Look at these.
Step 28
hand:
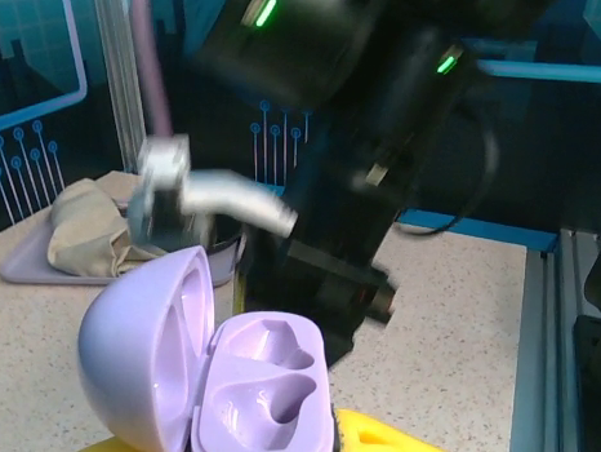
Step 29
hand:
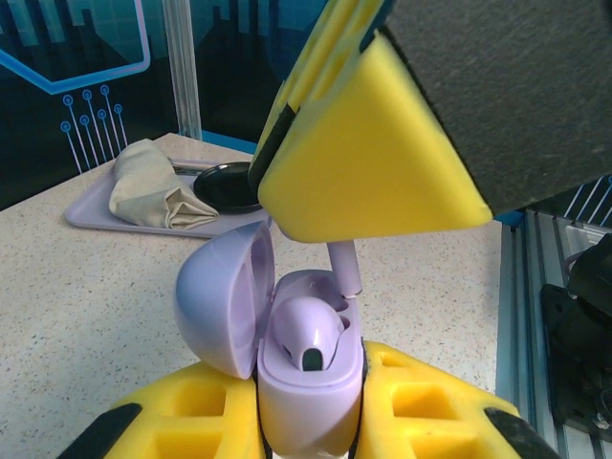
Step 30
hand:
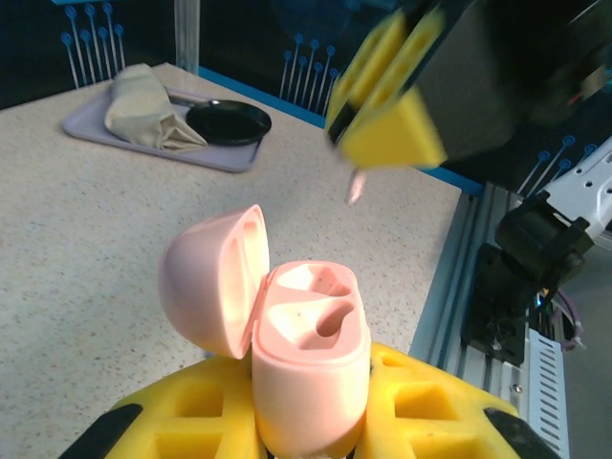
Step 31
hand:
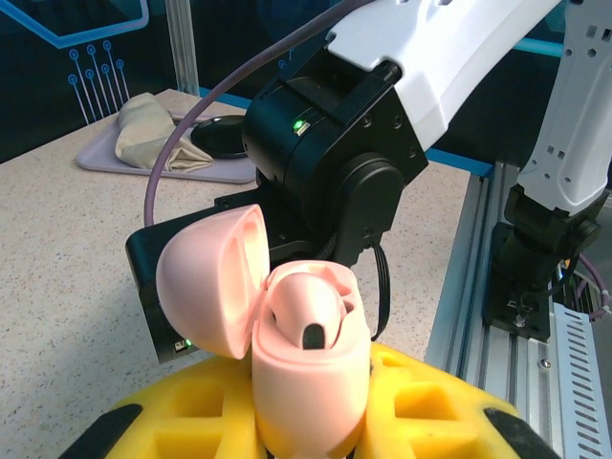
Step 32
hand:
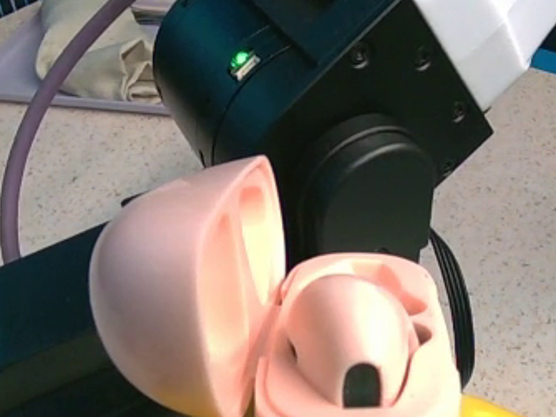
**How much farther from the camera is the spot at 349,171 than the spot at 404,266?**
5.2 centimetres

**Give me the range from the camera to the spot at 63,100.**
63.1 centimetres

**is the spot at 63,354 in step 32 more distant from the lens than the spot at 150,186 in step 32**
no

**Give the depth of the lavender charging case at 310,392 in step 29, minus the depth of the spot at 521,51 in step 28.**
-60.0 centimetres

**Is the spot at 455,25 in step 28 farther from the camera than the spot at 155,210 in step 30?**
no

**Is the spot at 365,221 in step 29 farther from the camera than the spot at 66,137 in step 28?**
no

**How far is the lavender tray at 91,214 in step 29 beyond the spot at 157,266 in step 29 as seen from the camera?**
7.7 centimetres

